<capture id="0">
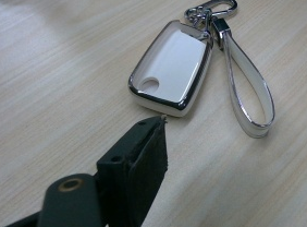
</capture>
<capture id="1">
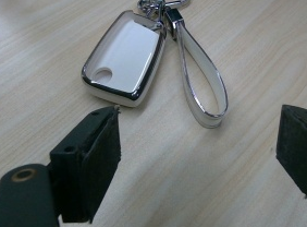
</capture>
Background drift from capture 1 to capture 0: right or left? right
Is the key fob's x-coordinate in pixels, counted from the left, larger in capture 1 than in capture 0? no
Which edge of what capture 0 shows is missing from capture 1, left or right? left
